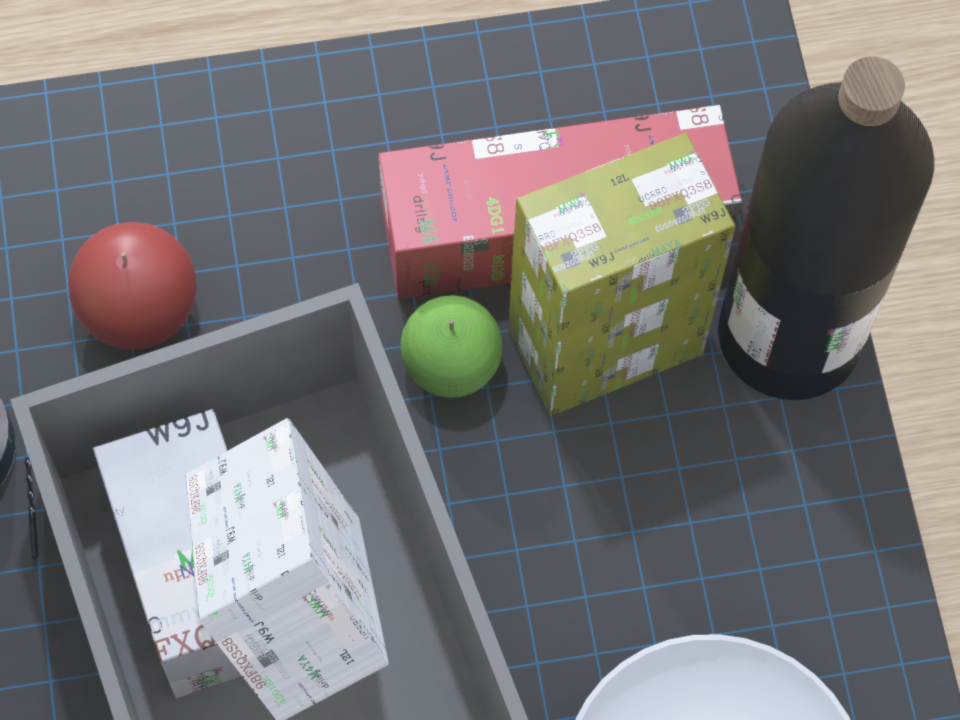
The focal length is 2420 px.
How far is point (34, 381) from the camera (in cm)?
144.6
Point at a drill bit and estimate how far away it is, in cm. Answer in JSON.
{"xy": [31, 511], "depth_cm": 141.1}
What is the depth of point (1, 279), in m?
1.471
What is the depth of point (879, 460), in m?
1.433
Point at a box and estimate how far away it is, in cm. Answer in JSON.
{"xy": [283, 572], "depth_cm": 116.0}
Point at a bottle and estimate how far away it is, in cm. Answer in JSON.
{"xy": [824, 232], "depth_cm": 123.5}
